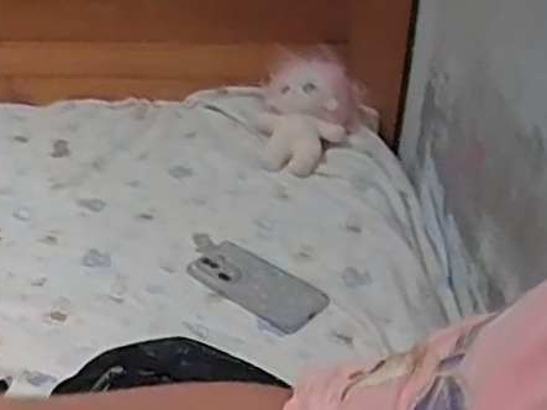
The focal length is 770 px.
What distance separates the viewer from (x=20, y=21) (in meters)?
1.381

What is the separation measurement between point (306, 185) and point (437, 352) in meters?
0.821

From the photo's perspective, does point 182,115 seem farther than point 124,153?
Yes

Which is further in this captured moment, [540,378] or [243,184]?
[243,184]

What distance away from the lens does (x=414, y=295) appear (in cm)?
95.3

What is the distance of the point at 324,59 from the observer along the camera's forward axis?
51.09 inches

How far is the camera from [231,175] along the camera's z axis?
1157mm

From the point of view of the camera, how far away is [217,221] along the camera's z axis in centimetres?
105.6

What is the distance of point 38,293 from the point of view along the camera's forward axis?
886 mm

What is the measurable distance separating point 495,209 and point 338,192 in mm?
264

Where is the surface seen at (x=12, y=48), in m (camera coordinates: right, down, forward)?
(-0.455, -0.273, 1.320)

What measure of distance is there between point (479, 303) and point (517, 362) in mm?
804

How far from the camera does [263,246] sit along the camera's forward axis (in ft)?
3.312

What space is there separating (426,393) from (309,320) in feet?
1.930

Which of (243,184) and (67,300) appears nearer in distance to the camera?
(67,300)

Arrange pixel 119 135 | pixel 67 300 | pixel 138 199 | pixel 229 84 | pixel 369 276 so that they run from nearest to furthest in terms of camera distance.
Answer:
1. pixel 67 300
2. pixel 369 276
3. pixel 138 199
4. pixel 119 135
5. pixel 229 84

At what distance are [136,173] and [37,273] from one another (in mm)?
268

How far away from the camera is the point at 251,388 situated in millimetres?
383

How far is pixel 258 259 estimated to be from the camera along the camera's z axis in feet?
3.196

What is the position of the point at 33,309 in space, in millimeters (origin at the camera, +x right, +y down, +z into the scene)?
(-275, 120, 867)

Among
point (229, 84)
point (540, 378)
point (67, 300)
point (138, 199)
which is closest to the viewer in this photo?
point (540, 378)

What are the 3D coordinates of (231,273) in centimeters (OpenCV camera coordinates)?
(-5.2, 8.5, 95.0)

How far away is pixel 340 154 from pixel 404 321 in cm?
39.9
